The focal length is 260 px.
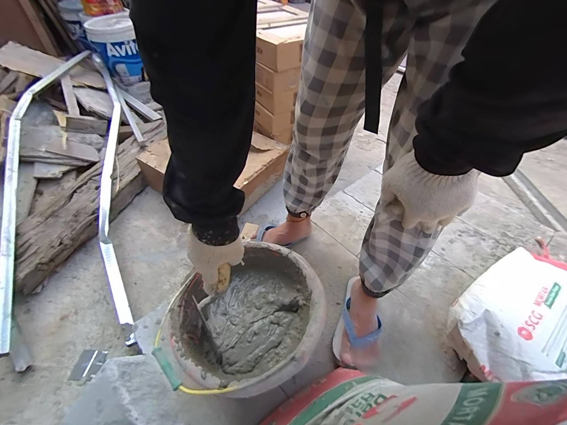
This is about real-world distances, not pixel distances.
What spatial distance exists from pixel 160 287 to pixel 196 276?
37.9cm

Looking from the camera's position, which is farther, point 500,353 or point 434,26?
point 500,353

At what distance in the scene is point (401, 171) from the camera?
1.181 ft

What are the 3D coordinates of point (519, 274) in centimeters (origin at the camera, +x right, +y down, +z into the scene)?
(59.2, 15.6, 65.7)

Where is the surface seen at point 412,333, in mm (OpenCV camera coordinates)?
(330, 309, 669)

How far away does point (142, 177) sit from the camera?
43.69 inches

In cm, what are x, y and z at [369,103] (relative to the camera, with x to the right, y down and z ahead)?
(15.8, -20.2, 48.5)

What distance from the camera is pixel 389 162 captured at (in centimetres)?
41.4

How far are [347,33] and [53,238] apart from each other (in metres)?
1.030

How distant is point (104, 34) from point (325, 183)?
169.9cm

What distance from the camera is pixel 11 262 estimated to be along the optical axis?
2.482ft

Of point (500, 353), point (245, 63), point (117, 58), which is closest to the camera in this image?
point (245, 63)

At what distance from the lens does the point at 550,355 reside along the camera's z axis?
0.493 m

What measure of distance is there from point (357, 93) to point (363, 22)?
10.8 cm

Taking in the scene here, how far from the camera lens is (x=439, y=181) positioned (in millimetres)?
336

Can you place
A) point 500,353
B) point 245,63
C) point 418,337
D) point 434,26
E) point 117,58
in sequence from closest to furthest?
point 245,63
point 434,26
point 500,353
point 418,337
point 117,58

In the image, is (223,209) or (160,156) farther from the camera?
(160,156)

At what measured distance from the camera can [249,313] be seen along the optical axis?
573mm

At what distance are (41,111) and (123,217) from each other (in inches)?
37.77

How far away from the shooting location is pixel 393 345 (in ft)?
2.113

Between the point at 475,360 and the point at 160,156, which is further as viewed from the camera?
the point at 160,156

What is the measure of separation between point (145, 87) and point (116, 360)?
180.4cm

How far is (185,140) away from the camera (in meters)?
0.272
